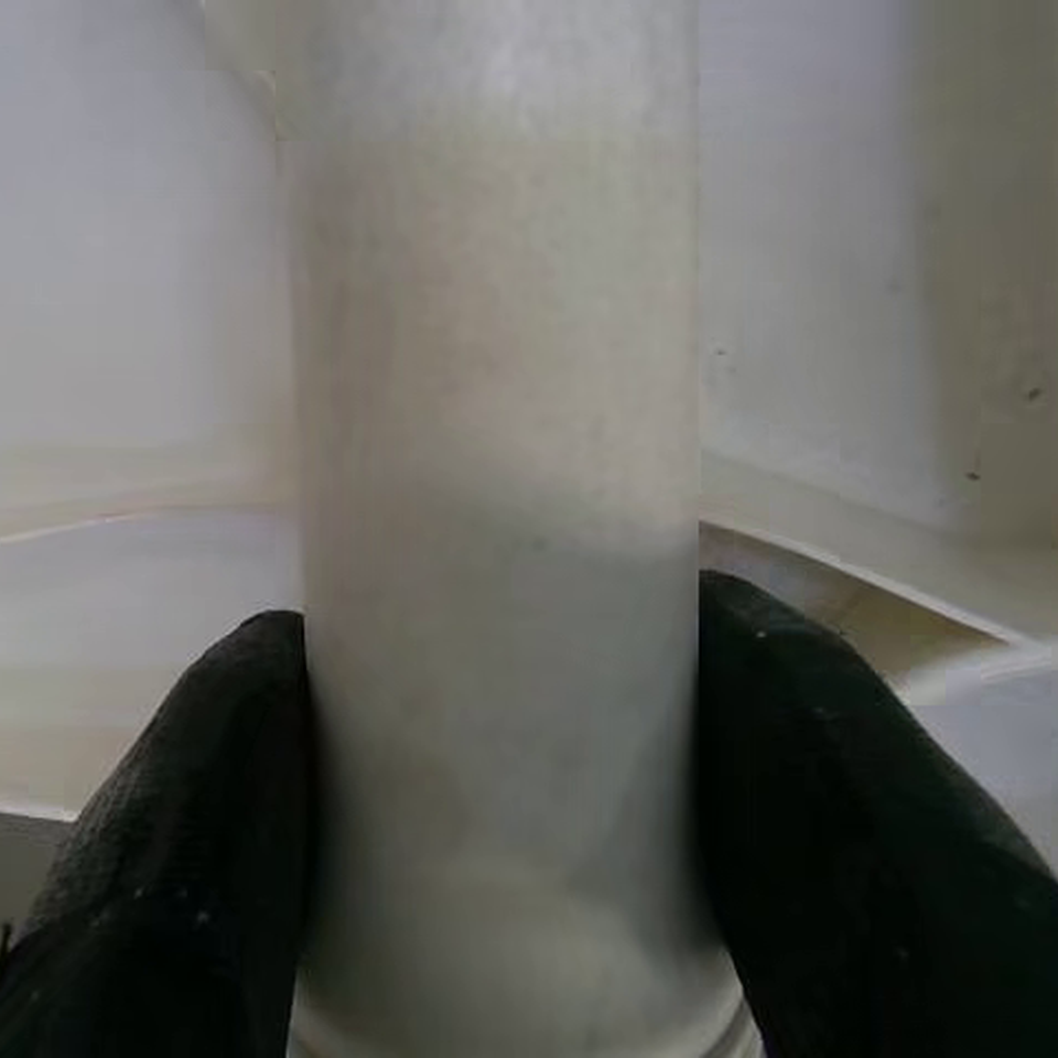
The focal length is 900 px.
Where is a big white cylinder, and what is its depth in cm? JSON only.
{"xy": [492, 155], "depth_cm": 7.0}
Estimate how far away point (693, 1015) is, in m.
0.079
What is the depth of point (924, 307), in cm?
11.7
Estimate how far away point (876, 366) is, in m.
0.120
